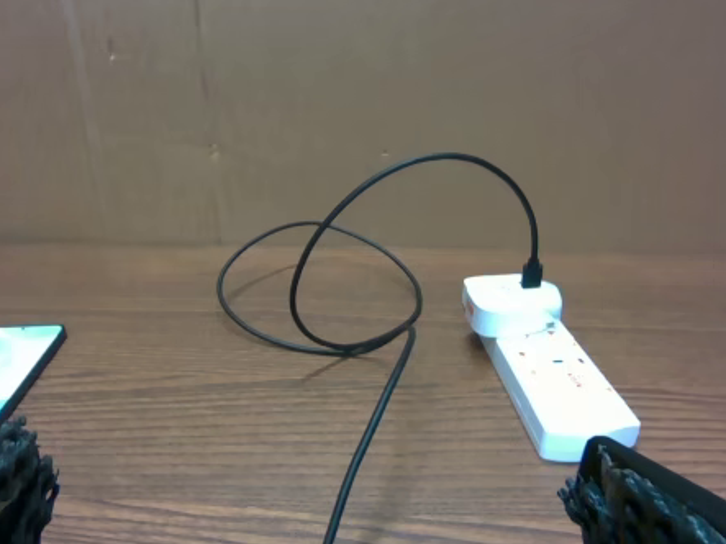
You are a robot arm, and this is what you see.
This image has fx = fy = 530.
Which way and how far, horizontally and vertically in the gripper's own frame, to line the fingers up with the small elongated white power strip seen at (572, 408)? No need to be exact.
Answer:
right 16 centimetres; down 15 centimetres
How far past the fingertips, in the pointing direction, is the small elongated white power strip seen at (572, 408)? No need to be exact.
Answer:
about 20 centimetres
